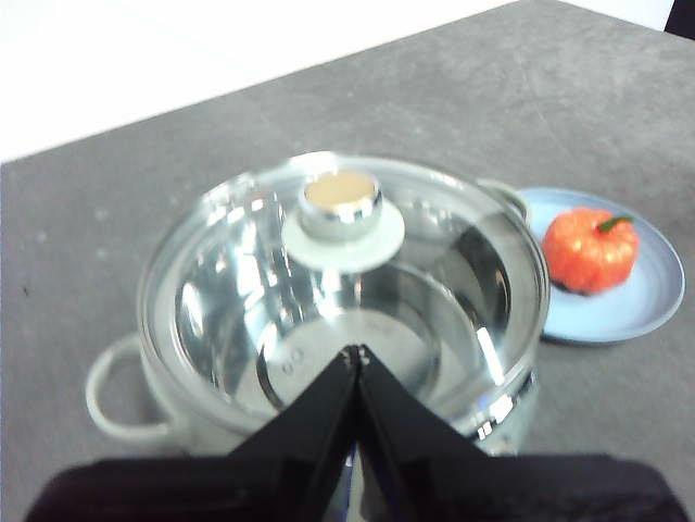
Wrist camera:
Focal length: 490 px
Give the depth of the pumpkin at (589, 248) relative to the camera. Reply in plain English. The camera sees the pumpkin at (589, 248) at a depth of 41.5 centimeters.
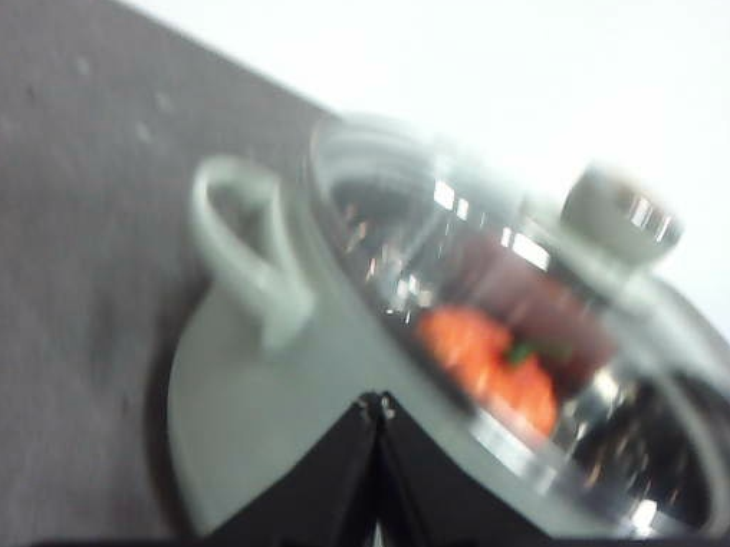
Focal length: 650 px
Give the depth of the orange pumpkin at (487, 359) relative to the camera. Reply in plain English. The camera sees the orange pumpkin at (487, 359) at a depth of 30.1 centimeters.
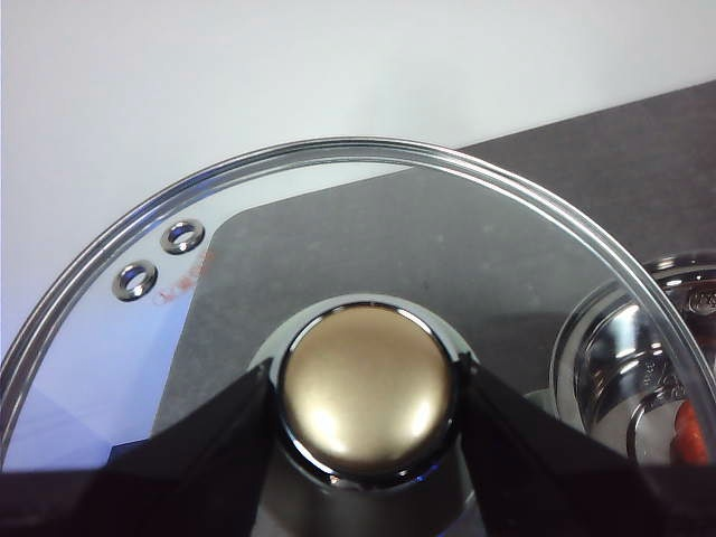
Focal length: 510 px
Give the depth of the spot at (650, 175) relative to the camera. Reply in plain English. The camera sees the spot at (650, 175) at a depth of 67.2 centimeters.
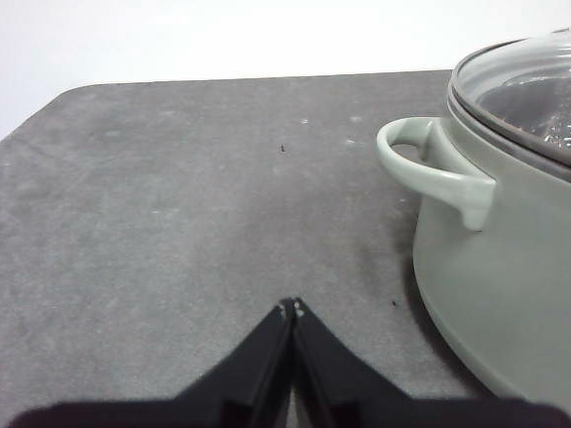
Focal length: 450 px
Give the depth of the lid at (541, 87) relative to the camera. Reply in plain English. The camera sees the lid at (541, 87) at a depth of 27.8 centimeters.
